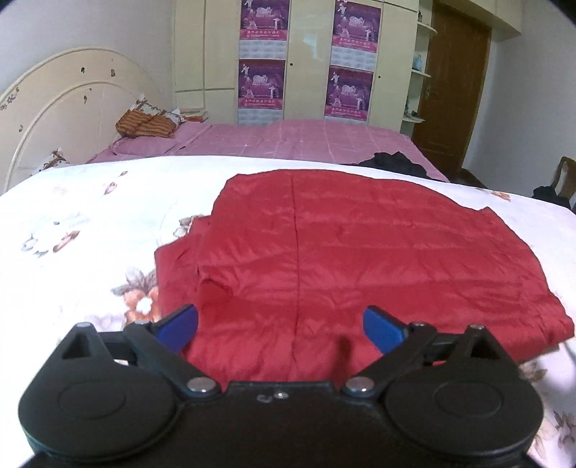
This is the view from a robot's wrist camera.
the dark garment at pixel (x=392, y=162) depth (from camera) - 104 cm
the surface at (x=198, y=95) depth (from camera) - 196 cm
the surface at (x=418, y=118) depth (from camera) - 225 cm
the white floral quilt at pixel (x=90, y=216) depth (from camera) - 33 cm
the brown door at pixel (x=454, y=86) depth (from camera) - 208 cm
the surface at (x=242, y=78) depth (from camera) - 189 cm
lens-to-surface at (x=464, y=61) distance - 186 cm
